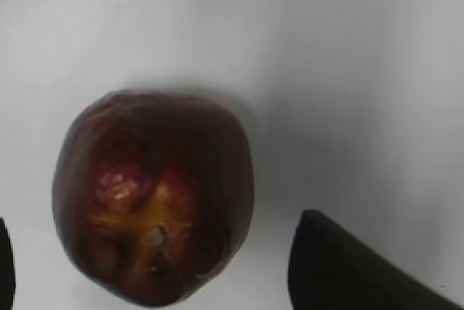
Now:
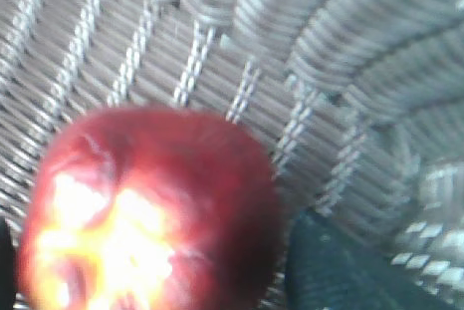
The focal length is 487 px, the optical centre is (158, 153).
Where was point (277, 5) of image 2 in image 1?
out of view
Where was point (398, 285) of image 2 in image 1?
on the gripper
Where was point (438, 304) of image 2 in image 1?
on the gripper
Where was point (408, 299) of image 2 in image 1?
on the gripper
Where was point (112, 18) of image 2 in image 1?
out of view
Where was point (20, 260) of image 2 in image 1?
moved
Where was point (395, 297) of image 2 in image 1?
on the gripper
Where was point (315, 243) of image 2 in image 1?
on the gripper
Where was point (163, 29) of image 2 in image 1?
out of view
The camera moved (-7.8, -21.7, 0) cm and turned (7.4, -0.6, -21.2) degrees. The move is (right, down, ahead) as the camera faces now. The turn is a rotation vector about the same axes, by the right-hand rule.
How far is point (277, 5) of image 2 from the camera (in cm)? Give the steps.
Match in image 1: out of view, so can't triangulate
Estimated depth ~ 14.0 cm
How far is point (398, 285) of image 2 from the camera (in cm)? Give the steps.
Match in image 1: it moves with the camera, so can't triangulate
Estimated depth ~ 8.7 cm
